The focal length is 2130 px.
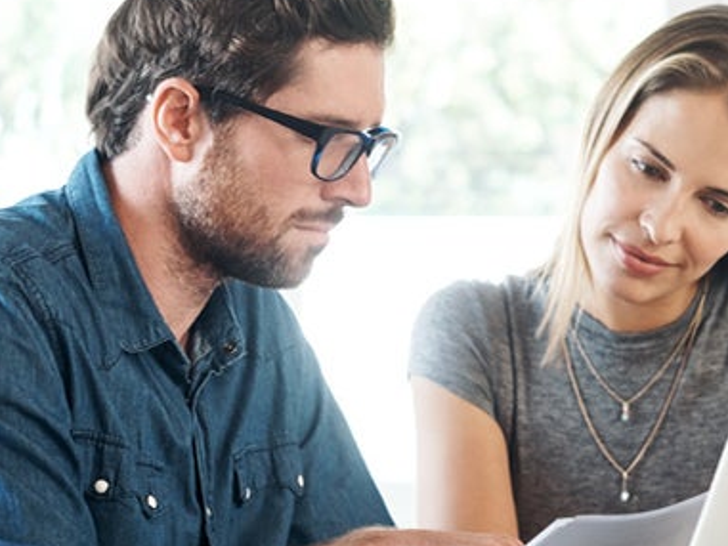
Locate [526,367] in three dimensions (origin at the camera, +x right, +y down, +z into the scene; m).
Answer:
(0.15, 0.09, 2.05)

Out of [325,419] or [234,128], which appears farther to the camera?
[325,419]

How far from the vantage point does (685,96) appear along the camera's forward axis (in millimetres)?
1969

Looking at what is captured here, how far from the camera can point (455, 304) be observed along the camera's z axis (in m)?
2.05

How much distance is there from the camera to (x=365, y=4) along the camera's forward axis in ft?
5.47

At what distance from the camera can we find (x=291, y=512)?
1802 millimetres

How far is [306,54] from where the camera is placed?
5.34 feet

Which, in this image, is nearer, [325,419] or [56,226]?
[56,226]

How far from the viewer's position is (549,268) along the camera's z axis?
6.83ft

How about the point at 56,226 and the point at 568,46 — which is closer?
the point at 56,226

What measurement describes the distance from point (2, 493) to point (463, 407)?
0.69m

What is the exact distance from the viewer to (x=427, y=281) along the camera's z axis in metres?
3.00

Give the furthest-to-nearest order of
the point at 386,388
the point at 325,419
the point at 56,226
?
the point at 386,388
the point at 325,419
the point at 56,226

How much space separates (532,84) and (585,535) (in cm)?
177

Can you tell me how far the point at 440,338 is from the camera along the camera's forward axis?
202 cm

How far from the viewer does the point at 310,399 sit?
1885 millimetres

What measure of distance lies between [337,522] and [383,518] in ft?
0.22

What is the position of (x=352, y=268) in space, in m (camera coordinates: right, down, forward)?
(-0.02, -0.01, 3.00)

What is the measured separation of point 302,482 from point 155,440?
0.24 metres

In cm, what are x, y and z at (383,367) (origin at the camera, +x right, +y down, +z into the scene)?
(3, 13, 300)

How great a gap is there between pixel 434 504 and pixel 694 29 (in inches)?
19.9

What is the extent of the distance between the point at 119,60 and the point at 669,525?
2.00ft

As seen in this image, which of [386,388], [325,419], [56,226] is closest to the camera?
[56,226]
